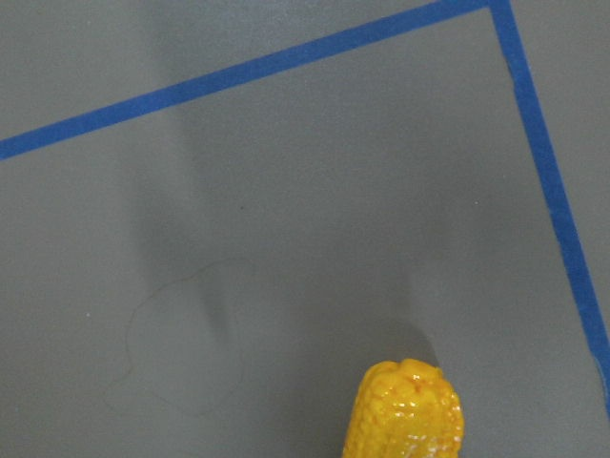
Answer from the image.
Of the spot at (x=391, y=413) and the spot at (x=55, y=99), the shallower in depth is the spot at (x=391, y=413).
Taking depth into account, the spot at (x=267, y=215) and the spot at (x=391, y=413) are 108 mm apart.
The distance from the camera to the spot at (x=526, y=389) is 214 mm.
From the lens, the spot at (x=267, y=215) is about 223 mm away.
